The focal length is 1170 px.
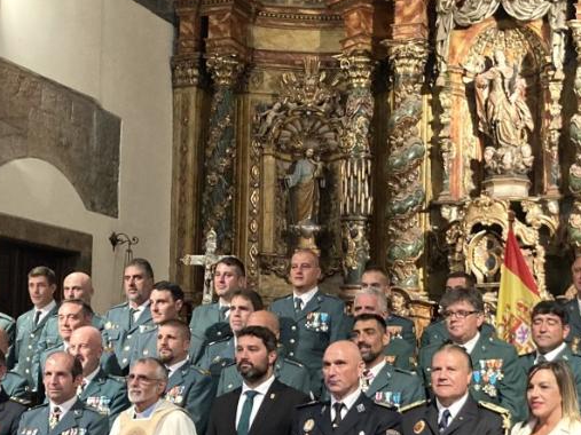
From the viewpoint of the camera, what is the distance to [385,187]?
41.9 ft

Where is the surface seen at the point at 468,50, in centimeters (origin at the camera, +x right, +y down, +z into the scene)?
(187, -174, 1234)

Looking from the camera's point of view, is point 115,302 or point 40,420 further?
point 115,302

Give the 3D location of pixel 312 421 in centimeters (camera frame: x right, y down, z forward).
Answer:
(9, 87, 493)

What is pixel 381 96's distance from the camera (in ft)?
42.9

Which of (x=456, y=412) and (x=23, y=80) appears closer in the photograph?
(x=456, y=412)

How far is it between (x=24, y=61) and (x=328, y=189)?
12.6 ft

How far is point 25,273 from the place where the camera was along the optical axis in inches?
426

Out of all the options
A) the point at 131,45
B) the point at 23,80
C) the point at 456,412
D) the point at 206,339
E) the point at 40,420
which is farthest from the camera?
the point at 131,45

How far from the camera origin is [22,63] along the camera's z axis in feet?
35.3

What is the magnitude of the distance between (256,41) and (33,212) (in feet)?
13.1

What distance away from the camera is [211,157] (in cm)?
1312

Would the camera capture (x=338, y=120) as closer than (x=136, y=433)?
No

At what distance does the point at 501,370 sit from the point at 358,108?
6993 mm

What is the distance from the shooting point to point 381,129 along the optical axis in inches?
511

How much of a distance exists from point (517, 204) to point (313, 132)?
2699 millimetres

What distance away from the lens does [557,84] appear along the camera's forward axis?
462 inches

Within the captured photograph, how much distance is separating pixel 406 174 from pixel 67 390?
697cm

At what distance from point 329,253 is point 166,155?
2.15 meters

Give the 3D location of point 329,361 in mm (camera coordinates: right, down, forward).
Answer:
(164, 605, 4882)

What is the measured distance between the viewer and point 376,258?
12509 millimetres

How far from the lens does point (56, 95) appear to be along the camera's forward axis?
1119 cm

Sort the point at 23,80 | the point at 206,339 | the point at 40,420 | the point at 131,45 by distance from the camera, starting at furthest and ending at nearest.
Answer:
1. the point at 131,45
2. the point at 23,80
3. the point at 206,339
4. the point at 40,420
